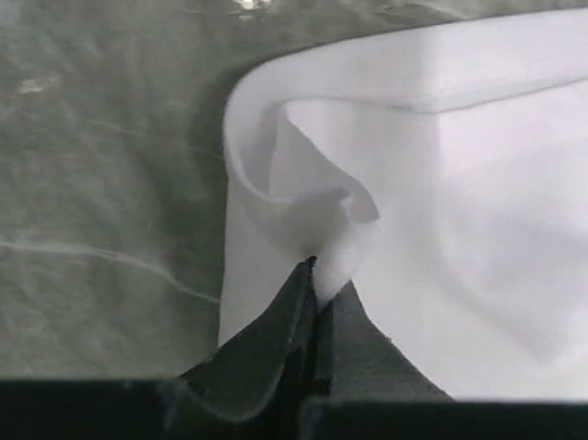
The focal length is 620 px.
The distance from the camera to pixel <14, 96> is 15.6 cm.
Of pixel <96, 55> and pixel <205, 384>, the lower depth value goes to pixel <205, 384>.
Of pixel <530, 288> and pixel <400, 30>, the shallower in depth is pixel <400, 30>.
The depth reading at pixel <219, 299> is 19.3 cm.
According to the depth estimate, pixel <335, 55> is 17.0 cm from the camera.
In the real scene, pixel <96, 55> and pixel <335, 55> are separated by 6.2 cm, point to point.
